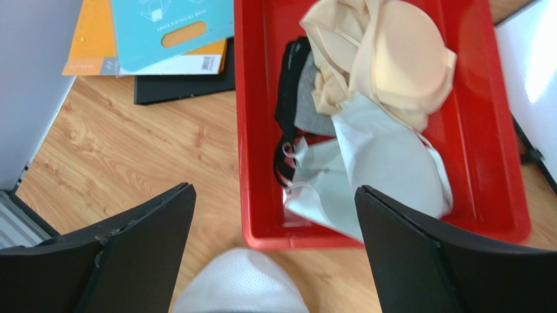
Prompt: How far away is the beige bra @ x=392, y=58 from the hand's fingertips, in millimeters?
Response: I estimate 275 mm.

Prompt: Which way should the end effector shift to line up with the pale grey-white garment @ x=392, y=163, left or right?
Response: I'm going with right.

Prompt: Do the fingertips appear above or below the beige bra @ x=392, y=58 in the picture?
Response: The fingertips appear below the beige bra @ x=392, y=58 in the picture.

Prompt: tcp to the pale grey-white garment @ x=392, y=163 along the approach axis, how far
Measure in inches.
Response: Something like 4.7 in.

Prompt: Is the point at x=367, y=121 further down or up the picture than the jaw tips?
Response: In the picture, the point at x=367, y=121 appears further up.

